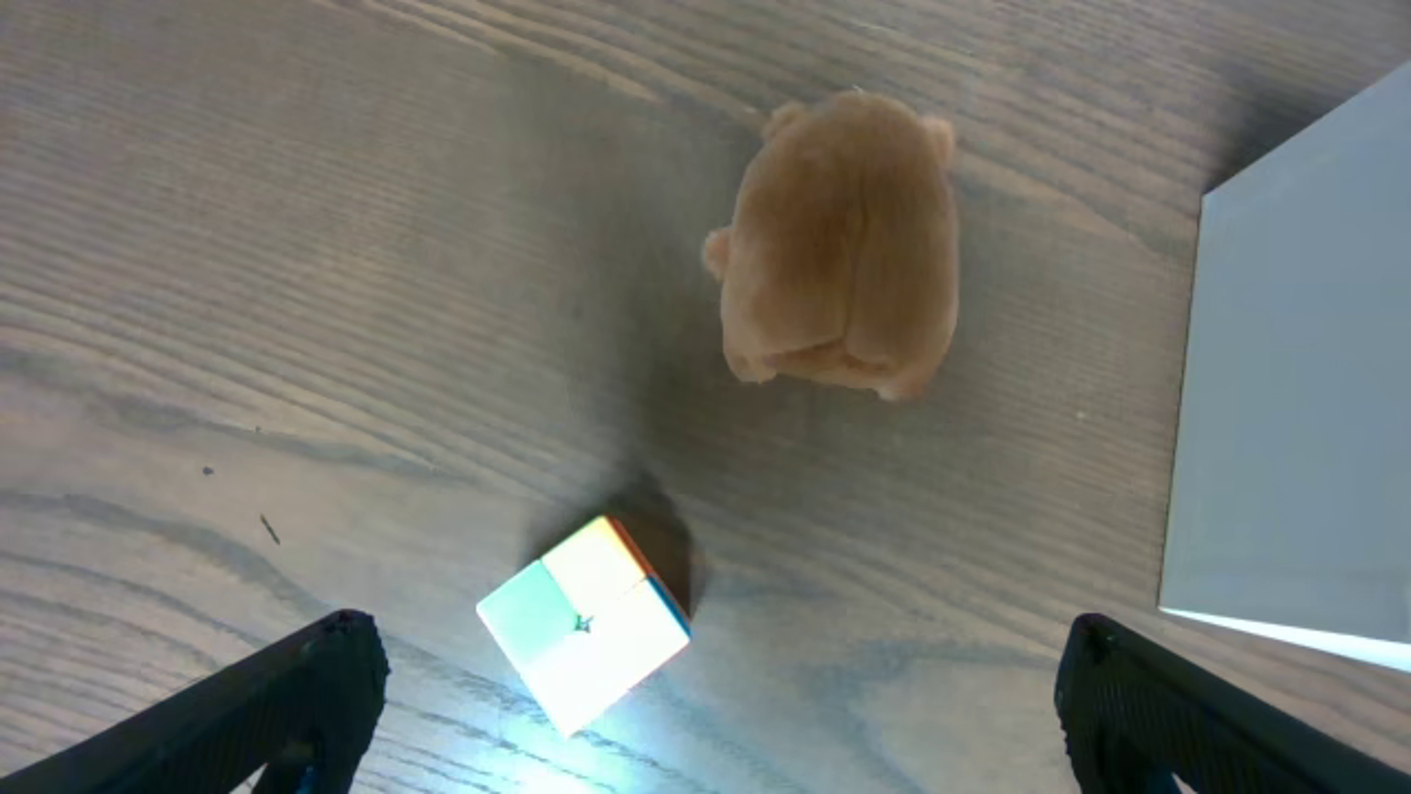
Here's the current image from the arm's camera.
Operator: For my lab report, what is the width of the small multicoloured cube?
[A] 2 inches
[B] 1 inch
Robot: A
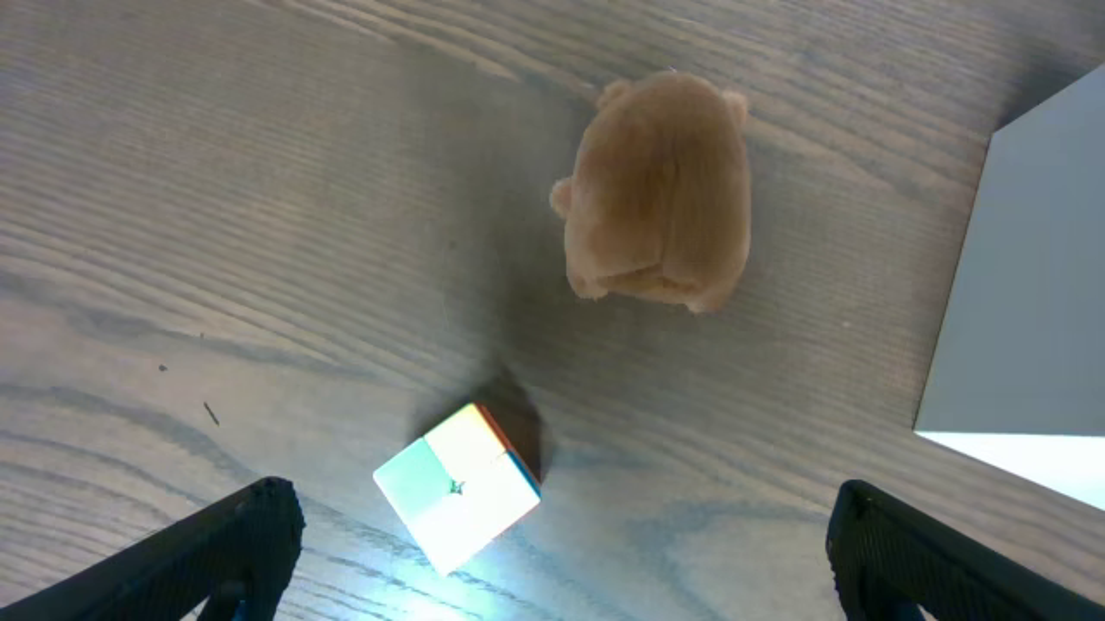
Operator: For my lab report, what is the width of the plush?
[A] 4 inches
[B] 1 inch
[C] 2 inches
Robot: A
